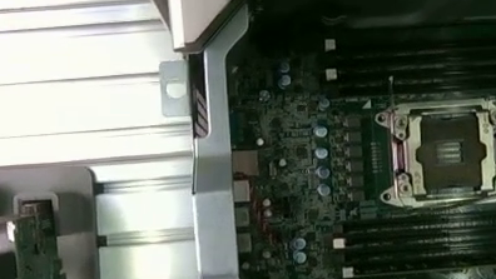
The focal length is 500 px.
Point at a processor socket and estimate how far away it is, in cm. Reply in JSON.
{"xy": [447, 143], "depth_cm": 35.0}
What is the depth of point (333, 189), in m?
0.351
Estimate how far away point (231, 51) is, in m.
0.219
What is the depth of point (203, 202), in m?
0.202
